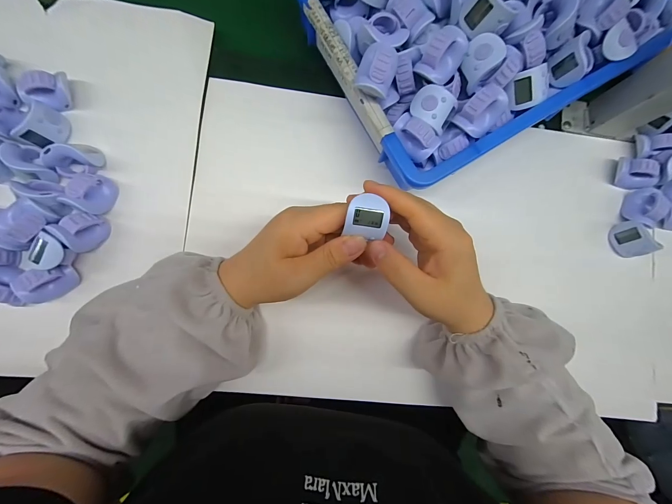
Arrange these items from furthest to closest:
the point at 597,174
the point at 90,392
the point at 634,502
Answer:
1. the point at 597,174
2. the point at 634,502
3. the point at 90,392

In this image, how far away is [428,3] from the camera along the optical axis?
0.26 m

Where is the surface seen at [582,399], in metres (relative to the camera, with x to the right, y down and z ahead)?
(0.209, 0.125, 0.247)

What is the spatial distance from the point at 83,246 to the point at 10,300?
0.239ft

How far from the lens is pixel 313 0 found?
254mm

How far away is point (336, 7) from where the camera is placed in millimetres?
279

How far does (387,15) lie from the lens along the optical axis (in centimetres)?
24.6

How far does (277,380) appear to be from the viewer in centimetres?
28.1

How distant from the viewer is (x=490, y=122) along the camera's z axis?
25.6cm

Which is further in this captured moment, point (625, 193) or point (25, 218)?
point (625, 193)

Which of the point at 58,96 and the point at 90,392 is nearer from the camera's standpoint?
the point at 90,392

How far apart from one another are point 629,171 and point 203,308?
44.8 cm

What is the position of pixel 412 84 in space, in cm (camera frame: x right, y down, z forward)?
(6.7, -14.7, 25.6)

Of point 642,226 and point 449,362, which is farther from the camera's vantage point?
point 642,226

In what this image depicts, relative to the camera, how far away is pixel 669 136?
12.43 inches

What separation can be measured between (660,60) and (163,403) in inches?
20.72

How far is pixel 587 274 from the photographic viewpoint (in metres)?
0.38

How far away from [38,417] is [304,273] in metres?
0.20

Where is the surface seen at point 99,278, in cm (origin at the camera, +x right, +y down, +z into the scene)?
(-23.0, 2.6, 28.4)

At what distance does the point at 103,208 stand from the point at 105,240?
3.0 cm

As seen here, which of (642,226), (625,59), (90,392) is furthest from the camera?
(642,226)

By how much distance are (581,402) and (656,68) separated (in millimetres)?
317

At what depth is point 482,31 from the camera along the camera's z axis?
0.24 meters
